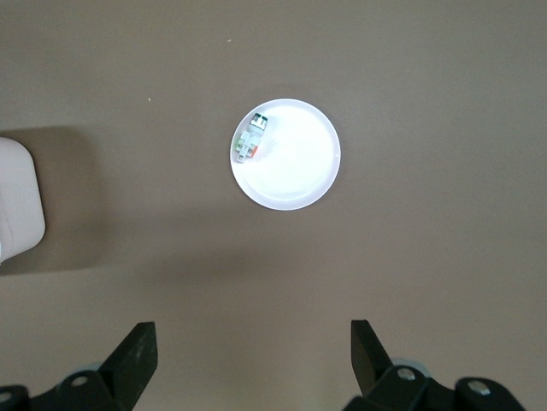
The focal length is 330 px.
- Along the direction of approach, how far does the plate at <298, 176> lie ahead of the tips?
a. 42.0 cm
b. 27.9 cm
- a
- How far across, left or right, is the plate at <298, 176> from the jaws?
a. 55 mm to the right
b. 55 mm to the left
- a
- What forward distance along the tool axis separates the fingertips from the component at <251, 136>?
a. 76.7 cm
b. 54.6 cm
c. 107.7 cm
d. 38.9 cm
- d
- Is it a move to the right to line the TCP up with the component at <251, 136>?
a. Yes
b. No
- b
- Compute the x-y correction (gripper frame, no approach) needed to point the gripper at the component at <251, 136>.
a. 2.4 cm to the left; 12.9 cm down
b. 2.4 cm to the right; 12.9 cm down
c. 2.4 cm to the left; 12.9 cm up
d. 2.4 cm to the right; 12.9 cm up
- c
